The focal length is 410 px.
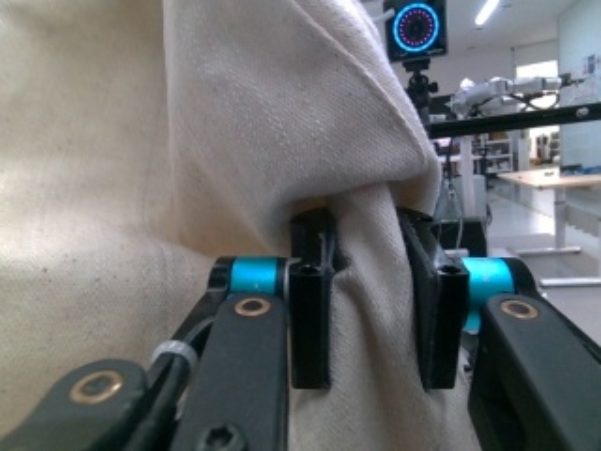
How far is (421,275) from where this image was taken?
0.082 m

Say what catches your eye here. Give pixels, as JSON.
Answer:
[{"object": "hat", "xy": [109, 188]}]

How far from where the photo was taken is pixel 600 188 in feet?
7.613

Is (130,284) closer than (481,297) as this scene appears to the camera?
No

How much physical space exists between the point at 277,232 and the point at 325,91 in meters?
0.036

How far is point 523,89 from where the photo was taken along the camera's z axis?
2273 millimetres

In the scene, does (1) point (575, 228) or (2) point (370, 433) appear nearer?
(2) point (370, 433)

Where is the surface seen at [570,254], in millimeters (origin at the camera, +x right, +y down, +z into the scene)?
(1918, 208, 2785)

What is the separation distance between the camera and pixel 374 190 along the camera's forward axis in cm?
9.3

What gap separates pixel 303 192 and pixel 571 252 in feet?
10.963

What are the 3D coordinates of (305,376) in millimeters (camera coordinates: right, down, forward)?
(1, 31, 83)

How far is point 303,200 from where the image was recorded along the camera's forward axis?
3.84 inches

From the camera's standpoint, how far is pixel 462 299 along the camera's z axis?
0.253ft

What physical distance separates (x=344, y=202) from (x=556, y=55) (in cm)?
635.2

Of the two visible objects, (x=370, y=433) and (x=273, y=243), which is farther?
(x=273, y=243)

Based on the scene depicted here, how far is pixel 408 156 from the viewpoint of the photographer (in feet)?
0.304

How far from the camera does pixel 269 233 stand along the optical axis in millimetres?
104

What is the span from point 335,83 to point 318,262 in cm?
4.2
